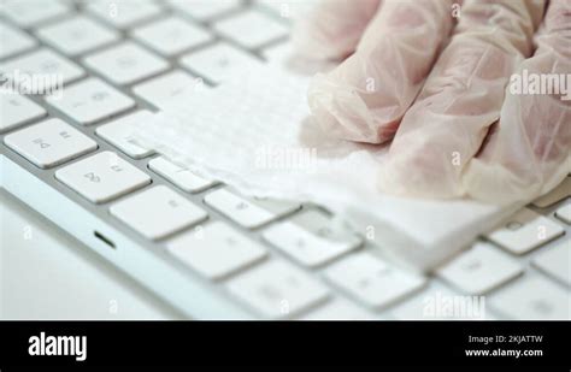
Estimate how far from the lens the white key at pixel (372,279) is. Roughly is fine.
0.24m
